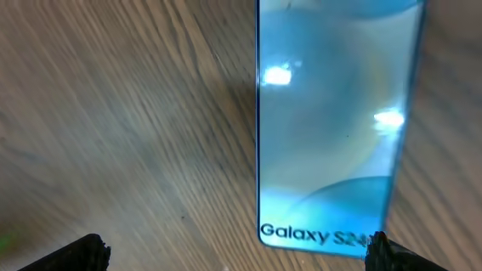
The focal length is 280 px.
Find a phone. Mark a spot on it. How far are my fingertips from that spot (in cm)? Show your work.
Where the fingertips would meet: pixel (237, 251), depth ≈ 9.5 cm
Phone: pixel (337, 46), depth ≈ 13.3 cm
Ahead = object depth − fingertip depth = 13.3 − 9.5 = 3.8 cm
Right of the fingertips ≈ 4.8 cm
Down from the fingertips ≈ -8.6 cm
Straight-line distance = √(ahead² + right² + down²) = √(3.8² + 4.8² + (-8.6)²) = 10.6 cm
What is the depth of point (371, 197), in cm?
15.4
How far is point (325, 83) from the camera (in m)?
0.140
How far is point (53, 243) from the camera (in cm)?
24.0
